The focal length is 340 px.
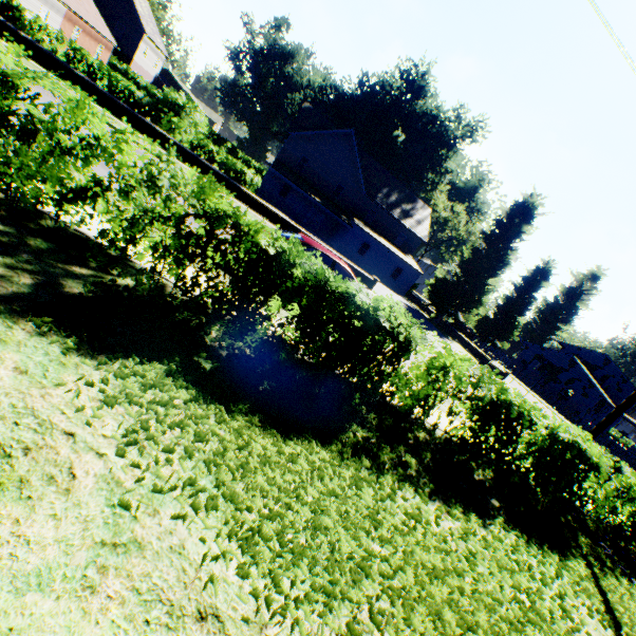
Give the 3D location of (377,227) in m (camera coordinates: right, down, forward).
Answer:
(7.38, -11.14, 41.59)

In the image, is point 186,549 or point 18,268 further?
point 18,268

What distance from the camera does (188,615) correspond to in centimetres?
209

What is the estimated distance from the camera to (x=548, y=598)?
4778 mm

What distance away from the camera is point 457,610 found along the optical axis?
344cm

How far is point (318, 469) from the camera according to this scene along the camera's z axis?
397 centimetres

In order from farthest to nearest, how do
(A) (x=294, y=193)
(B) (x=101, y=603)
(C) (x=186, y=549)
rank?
(A) (x=294, y=193)
(C) (x=186, y=549)
(B) (x=101, y=603)

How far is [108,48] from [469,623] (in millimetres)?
53327

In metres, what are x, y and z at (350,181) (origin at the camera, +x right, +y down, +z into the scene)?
(3.75, -15.80, 38.98)

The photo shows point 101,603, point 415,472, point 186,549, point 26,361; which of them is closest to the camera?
point 101,603

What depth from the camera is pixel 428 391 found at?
243 inches

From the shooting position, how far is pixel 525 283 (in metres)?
48.5

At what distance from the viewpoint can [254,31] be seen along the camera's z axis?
72.3 meters

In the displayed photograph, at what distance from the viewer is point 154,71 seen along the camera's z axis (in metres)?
50.8

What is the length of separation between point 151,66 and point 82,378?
206ft

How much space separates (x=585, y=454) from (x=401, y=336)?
5.52m

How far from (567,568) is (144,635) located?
23.3 feet

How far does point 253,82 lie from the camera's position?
72.7 m

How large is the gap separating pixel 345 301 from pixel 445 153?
58107 millimetres

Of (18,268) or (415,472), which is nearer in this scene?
(18,268)

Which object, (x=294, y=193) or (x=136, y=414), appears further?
(x=294, y=193)

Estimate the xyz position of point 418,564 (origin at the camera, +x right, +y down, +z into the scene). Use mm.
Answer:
(1098, 2677, 3667)

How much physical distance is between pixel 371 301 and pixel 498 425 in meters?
4.24
